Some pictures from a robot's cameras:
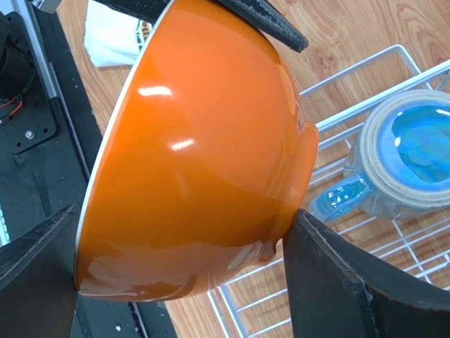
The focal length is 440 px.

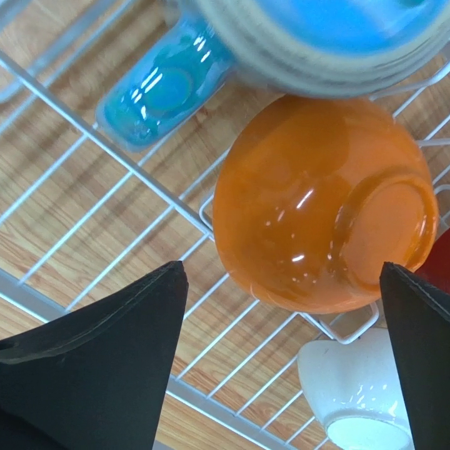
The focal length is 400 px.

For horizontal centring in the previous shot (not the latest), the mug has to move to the left.
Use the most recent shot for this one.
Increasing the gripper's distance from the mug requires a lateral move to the left.
